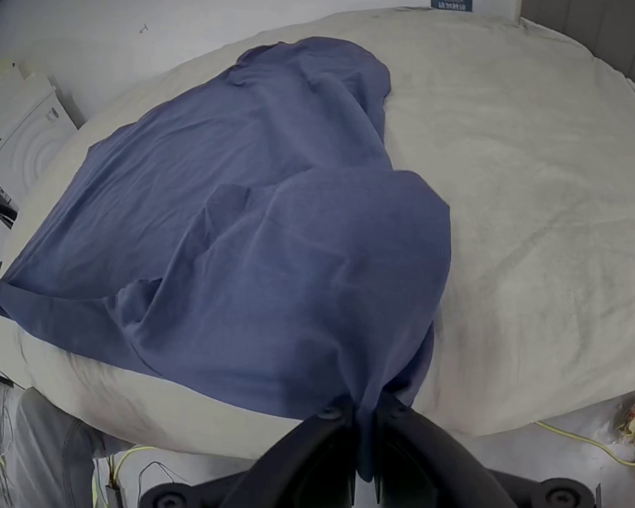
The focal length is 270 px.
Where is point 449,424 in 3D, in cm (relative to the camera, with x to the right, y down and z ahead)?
(6.9, 9.4, 11.2)

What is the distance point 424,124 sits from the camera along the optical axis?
0.221 meters

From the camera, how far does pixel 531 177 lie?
165 mm

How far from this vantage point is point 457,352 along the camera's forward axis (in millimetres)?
118

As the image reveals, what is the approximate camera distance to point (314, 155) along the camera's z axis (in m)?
0.206

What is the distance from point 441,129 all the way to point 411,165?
0.065 metres

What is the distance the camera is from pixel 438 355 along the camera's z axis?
121mm

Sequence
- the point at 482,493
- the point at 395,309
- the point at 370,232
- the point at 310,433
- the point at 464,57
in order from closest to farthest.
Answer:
the point at 482,493 → the point at 310,433 → the point at 395,309 → the point at 370,232 → the point at 464,57

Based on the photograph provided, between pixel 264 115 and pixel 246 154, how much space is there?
0.070m

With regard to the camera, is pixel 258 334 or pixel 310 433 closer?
pixel 310 433

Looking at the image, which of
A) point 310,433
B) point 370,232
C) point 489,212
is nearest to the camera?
point 310,433

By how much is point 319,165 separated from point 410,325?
0.452 ft

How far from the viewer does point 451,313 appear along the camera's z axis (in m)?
0.129

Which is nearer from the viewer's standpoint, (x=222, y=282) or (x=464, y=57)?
(x=222, y=282)

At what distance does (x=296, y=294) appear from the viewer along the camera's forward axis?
0.449 ft

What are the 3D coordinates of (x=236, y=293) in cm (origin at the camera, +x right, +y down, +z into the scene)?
(-4.8, 2.2, 15.1)

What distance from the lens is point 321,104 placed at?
0.253 meters

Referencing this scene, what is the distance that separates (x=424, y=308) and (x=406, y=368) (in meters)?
0.031

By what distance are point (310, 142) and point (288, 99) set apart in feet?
0.349

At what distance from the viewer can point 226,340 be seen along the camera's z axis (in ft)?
0.468

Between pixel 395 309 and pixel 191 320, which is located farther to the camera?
pixel 191 320

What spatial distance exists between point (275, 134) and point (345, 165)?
0.293 ft

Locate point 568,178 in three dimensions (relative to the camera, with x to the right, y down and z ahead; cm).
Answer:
(21.6, -7.6, 15.6)
